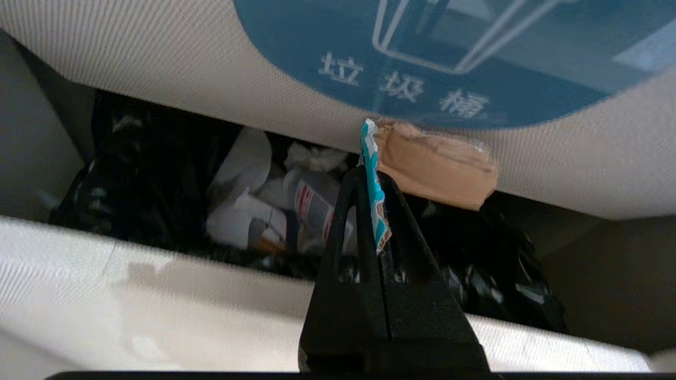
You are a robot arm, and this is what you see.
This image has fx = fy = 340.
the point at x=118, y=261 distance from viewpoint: 5 in
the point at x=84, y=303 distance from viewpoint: 6 in
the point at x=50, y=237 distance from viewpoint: 5 in
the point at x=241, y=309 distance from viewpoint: 5 in
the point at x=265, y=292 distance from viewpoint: 5 in
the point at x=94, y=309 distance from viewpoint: 6 in
